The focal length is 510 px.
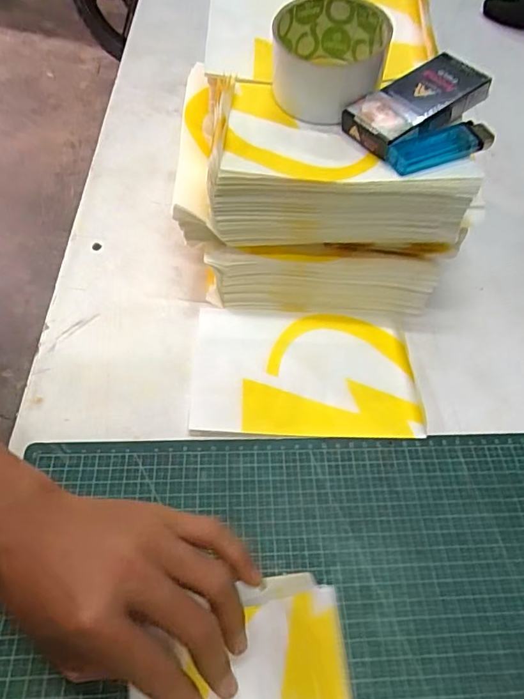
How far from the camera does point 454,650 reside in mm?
299

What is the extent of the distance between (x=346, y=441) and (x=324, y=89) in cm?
25.4

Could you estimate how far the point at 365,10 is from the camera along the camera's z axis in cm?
36.9

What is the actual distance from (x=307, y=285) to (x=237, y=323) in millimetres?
66

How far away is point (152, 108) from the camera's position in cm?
61.2

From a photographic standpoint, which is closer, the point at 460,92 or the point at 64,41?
the point at 460,92

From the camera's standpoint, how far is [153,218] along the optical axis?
19.51 inches

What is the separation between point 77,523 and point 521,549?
0.281 m

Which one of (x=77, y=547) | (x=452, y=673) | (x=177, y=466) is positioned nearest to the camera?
(x=77, y=547)

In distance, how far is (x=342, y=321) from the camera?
17.05 inches

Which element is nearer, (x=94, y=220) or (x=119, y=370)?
(x=119, y=370)

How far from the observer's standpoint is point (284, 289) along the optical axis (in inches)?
16.62

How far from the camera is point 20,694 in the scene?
27.2 centimetres

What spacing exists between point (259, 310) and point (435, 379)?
157 millimetres

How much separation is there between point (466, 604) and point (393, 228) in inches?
10.05

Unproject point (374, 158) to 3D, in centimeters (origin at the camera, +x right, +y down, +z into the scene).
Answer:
(7.8, -13.4, 35.3)

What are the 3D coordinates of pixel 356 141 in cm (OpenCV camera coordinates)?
(6.8, -15.1, 36.6)

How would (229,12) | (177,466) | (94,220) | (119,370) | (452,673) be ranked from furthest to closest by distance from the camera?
(94,220)
(229,12)
(119,370)
(177,466)
(452,673)

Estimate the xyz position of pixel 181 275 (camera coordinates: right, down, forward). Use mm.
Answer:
(-73, -68, 458)

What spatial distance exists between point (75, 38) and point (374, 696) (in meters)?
2.469

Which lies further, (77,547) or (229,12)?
(229,12)

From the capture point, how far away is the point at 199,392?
1.265 ft

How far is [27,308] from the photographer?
1238mm
